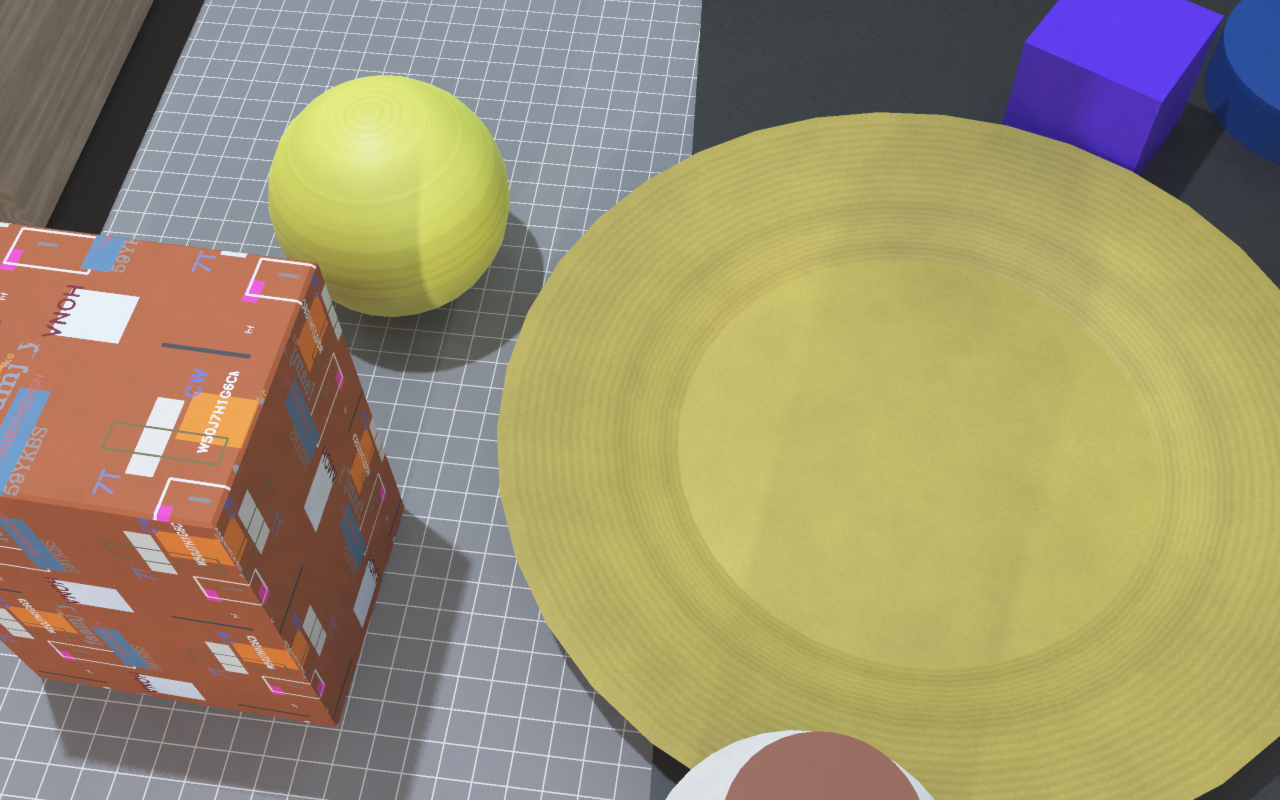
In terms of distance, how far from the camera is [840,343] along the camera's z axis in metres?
0.39

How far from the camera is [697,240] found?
0.40 m

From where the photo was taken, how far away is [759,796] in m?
0.20

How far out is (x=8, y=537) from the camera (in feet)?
0.88

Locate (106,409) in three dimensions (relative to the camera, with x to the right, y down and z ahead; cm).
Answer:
(-10.2, 0.2, 26.1)

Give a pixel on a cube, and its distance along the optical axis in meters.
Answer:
(1111, 75), 0.388 meters

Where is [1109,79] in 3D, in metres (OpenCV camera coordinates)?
(0.133, -0.091, 0.387)

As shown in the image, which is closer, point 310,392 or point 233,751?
point 310,392

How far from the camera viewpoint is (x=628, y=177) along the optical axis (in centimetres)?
43.1

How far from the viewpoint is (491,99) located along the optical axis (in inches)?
17.77

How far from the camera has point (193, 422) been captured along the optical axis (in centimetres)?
25.9

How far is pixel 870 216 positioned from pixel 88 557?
23.9cm

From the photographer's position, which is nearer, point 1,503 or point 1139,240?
point 1,503

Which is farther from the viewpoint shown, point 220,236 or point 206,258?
point 220,236

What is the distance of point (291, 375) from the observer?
274 millimetres

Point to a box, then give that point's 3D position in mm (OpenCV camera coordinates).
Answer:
(185, 475), at (-84, 14, 253)

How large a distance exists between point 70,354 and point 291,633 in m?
0.07

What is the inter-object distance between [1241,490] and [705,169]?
173 mm

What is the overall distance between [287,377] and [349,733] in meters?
0.11
